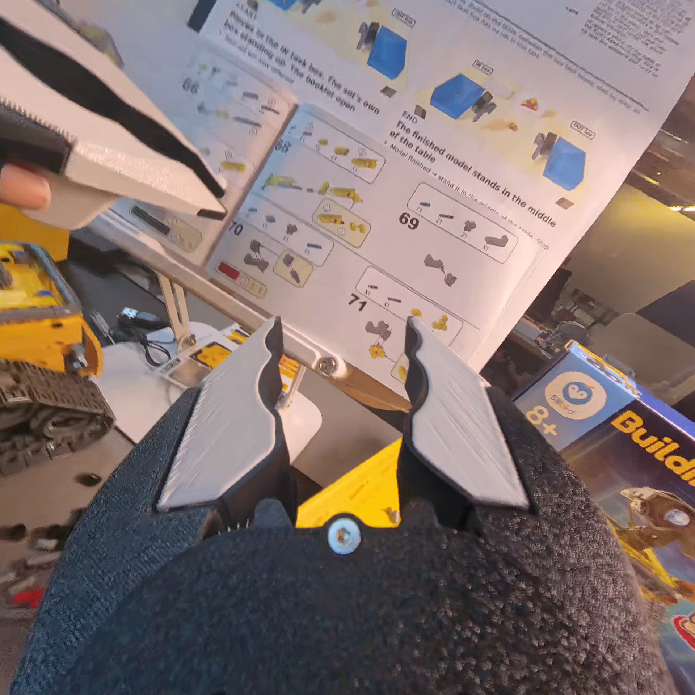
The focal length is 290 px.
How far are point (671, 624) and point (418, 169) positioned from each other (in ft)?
1.414

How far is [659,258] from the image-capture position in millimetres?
2974

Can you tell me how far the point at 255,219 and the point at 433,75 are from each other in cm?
14.7

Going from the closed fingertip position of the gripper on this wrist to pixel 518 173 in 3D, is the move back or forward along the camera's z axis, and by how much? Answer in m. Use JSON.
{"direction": "forward", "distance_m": 0.032}

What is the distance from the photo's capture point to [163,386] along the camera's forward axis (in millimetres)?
301

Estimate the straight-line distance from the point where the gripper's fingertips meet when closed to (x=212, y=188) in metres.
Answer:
0.101

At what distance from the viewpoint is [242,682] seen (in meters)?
0.037

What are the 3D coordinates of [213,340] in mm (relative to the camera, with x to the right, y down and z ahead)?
(-174, -10, 377)

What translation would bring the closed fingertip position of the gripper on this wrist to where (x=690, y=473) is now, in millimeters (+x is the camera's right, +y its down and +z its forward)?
(275, 115, 81)

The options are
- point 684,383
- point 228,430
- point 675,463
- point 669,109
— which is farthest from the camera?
point 684,383

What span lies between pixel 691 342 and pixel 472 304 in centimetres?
166.7

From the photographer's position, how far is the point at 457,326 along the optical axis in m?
0.190

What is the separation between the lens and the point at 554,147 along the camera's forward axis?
0.602 ft

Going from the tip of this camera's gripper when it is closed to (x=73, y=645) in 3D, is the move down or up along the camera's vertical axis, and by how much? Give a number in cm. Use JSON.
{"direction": "down", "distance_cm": 5.8}

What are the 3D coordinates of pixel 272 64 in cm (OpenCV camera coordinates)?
(-5.0, -18.7, 19.3)

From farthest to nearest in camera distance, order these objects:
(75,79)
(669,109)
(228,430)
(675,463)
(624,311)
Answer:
(624,311) → (675,463) → (669,109) → (75,79) → (228,430)

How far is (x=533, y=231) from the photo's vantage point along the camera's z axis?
0.609ft

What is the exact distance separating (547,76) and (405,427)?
24.6 cm

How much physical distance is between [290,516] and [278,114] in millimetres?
311

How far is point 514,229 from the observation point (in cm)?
18.5

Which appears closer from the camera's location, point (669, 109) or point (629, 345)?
point (669, 109)

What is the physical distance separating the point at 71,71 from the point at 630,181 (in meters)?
4.569

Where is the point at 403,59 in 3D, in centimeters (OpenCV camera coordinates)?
(3.6, -18.5, 18.7)

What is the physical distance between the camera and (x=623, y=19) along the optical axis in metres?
0.188

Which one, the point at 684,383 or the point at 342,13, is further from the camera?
the point at 684,383

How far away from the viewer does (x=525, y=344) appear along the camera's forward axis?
4.412 ft

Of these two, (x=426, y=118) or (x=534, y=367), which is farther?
(x=534, y=367)
